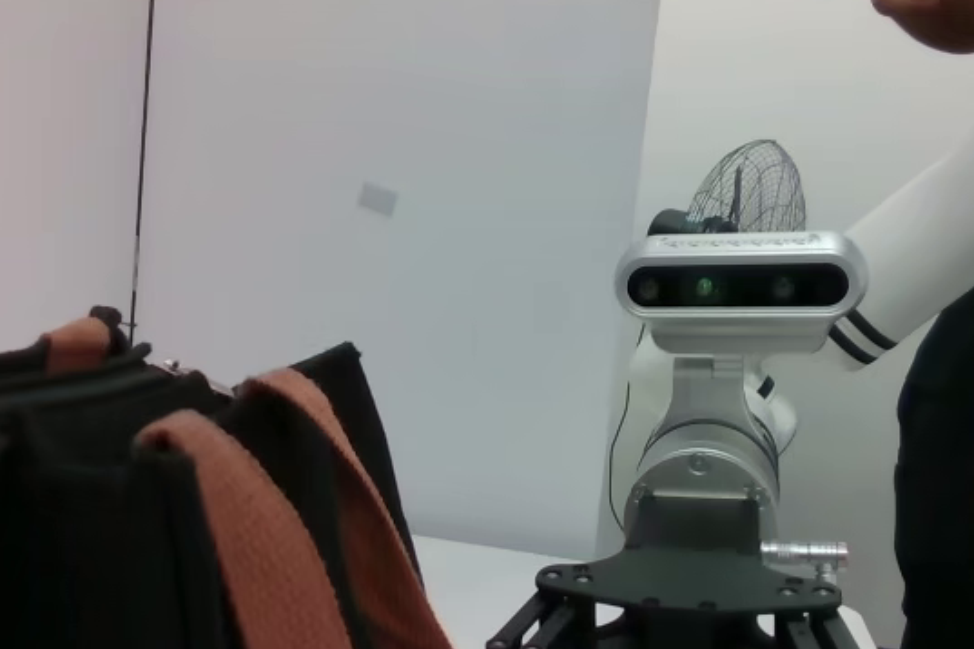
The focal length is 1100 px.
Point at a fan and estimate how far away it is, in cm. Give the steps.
Position in the image: (744, 189)
Endpoints: (701, 185), (800, 185)
Size in the image = 800 - 701 = 99 px
Actual size ≈ 20.7 cm
Distance = focal length * actual size / size in the image = 1100 * 20.7 / 99 = 230.0 cm
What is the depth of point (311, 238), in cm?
89.1
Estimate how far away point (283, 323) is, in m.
0.904
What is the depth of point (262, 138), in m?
0.885
